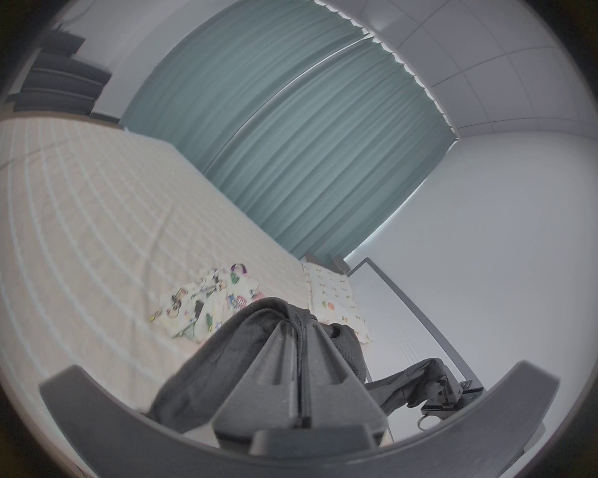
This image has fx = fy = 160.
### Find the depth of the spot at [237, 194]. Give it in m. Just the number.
1.52

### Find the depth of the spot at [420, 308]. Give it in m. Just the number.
0.74

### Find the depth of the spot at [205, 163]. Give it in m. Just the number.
1.41

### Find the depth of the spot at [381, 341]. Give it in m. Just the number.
0.77

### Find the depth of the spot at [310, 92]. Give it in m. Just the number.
1.23

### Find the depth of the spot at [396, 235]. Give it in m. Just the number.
1.35

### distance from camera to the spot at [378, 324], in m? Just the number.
0.87

